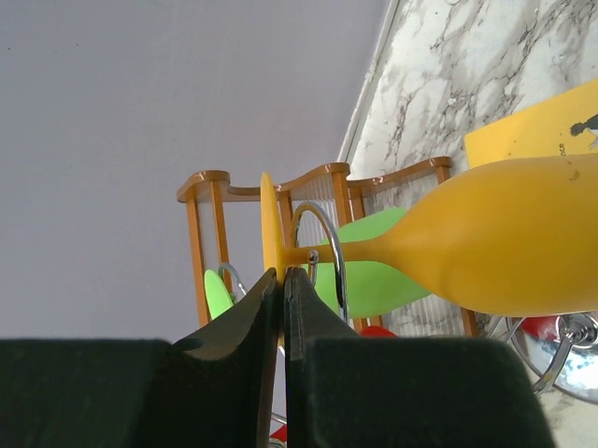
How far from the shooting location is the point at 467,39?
0.443 meters

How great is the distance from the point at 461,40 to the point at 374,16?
0.543ft

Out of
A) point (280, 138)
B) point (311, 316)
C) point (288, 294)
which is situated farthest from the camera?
point (280, 138)

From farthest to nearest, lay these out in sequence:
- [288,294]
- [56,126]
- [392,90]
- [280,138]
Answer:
[280,138]
[392,90]
[56,126]
[288,294]

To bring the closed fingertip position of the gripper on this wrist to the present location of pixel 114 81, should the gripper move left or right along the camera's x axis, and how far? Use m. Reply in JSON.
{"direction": "left", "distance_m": 0.222}

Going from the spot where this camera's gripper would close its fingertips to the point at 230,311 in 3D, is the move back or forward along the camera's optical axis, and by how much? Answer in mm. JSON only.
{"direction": "back", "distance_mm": 53}

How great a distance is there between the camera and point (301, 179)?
45.6cm

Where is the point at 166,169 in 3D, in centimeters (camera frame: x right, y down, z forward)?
(-19.8, -8.7, 53.4)

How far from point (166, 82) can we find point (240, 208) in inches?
9.24

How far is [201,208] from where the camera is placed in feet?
1.462

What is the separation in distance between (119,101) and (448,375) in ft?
1.700

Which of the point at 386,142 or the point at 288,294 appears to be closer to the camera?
the point at 288,294

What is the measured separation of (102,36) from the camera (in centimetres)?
41.2

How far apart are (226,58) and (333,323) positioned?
0.488 metres

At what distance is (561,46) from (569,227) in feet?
1.042

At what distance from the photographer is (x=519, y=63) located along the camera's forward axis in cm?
39.4

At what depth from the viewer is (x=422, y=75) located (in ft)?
1.648

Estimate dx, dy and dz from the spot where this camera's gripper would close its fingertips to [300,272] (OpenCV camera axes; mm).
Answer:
(6, -3, -15)

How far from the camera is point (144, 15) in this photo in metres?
0.421

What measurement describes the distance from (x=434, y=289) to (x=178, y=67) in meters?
0.437

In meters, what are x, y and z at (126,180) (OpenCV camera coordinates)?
(-0.248, -0.068, 0.513)

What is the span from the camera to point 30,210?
472mm

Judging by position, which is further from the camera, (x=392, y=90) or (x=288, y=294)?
(x=392, y=90)

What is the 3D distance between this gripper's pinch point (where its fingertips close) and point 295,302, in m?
0.047

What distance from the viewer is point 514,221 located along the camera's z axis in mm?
152

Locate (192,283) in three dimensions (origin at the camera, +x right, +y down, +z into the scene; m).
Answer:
(-0.201, 0.100, 0.672)

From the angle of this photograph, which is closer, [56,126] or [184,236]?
[56,126]
